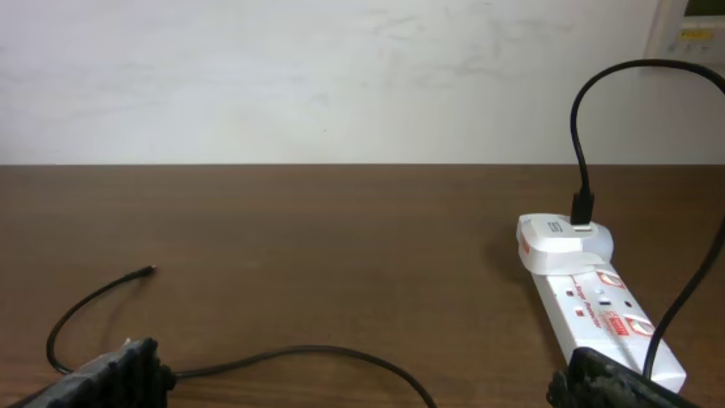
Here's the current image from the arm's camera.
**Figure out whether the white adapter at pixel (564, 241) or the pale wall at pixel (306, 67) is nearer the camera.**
white adapter

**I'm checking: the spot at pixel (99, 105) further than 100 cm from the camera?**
no

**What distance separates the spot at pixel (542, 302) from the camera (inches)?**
13.8

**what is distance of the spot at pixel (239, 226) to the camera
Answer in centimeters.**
48.5

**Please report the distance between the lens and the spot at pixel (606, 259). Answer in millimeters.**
353

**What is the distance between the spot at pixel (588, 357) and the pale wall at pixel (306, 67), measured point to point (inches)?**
21.6

